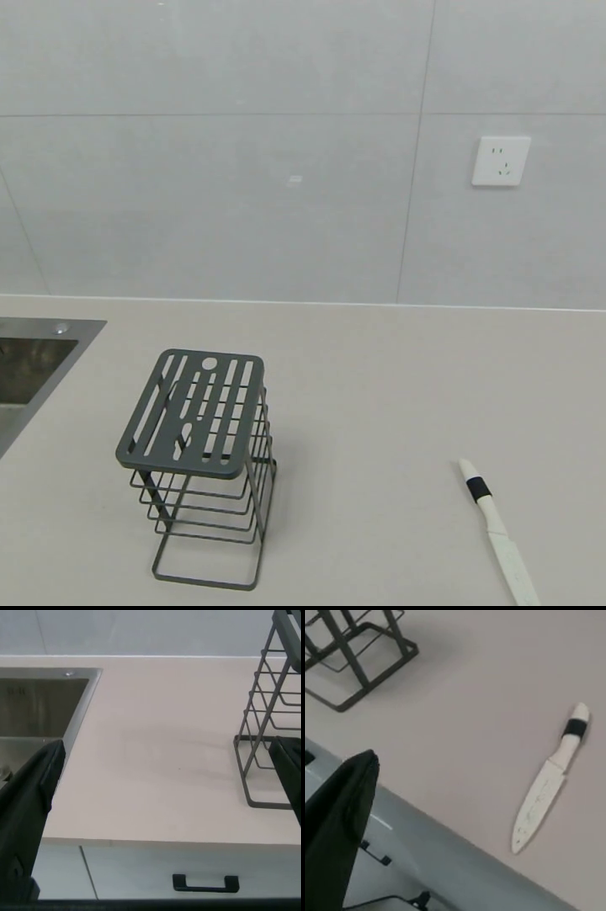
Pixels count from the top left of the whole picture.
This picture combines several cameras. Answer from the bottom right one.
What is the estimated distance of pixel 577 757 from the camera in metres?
0.413

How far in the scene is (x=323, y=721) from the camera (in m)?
0.515

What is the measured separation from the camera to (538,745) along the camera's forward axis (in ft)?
1.412

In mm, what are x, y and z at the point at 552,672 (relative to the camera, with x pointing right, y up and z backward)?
(128, 116, -492)

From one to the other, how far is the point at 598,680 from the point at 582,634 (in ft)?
0.292

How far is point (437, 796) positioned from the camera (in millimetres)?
416

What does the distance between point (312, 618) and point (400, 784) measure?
0.927 feet

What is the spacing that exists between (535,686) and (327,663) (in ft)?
0.997

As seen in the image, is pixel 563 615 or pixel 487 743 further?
pixel 563 615

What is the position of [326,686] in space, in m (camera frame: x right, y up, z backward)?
(-0.177, 0.102, -0.553)

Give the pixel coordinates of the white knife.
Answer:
(552, 778)

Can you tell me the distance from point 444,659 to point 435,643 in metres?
0.040

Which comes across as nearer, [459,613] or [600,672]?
[600,672]

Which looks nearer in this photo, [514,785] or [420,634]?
[514,785]

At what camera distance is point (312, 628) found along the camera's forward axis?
61.3 centimetres

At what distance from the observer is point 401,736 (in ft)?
1.560

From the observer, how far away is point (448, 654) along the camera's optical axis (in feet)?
1.798

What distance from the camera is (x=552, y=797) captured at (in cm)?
38.3
